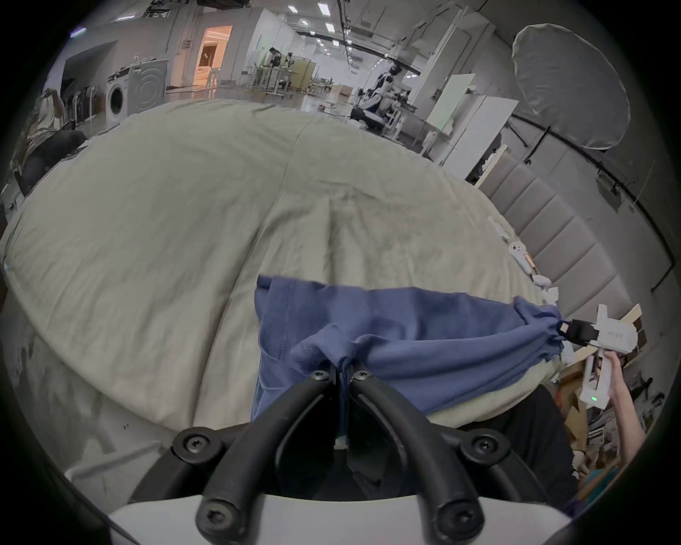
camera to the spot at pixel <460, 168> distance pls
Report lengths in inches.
96.6in
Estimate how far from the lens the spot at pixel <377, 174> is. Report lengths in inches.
17.5in
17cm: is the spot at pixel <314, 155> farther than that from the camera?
Yes
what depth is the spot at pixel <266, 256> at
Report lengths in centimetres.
19.2cm
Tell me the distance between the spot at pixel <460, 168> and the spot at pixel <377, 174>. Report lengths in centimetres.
298.0cm
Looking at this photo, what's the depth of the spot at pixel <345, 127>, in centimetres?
70.6cm
